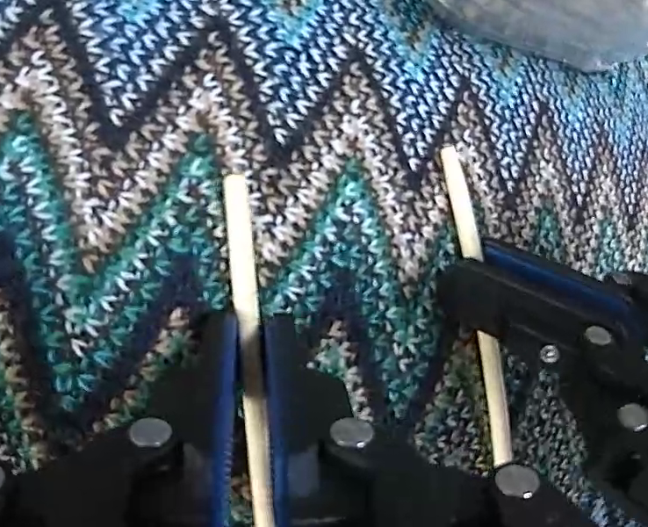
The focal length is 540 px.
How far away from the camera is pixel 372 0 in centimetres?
15.2

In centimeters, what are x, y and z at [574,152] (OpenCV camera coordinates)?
(9.9, -4.0, 19.3)

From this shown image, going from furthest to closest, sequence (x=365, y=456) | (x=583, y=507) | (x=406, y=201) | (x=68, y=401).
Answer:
(x=583, y=507) → (x=406, y=201) → (x=68, y=401) → (x=365, y=456)

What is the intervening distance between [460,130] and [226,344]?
101 millimetres

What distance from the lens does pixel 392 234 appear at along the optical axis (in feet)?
0.480

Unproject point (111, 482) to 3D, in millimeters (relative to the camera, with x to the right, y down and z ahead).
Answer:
(-29, 33, 69)

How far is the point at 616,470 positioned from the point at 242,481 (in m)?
0.083

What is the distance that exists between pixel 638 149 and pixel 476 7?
0.401 feet

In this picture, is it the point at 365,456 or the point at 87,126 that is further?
the point at 87,126

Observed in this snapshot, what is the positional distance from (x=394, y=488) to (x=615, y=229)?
0.573 ft

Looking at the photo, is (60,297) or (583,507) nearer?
(60,297)

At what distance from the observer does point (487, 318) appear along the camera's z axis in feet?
0.447

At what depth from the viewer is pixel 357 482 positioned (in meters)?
0.077

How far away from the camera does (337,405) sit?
0.304 feet

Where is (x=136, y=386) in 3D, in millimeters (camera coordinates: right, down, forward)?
(-40, 28, 111)

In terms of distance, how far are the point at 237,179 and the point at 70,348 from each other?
5.5 centimetres

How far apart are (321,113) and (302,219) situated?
2.9 cm

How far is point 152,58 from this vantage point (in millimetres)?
117

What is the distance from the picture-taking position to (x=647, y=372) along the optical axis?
0.100 metres

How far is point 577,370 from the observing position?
11.1 cm

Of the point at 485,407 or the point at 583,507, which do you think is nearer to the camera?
the point at 485,407

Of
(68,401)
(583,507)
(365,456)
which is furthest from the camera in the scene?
(583,507)

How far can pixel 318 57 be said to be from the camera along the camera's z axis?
0.458 feet
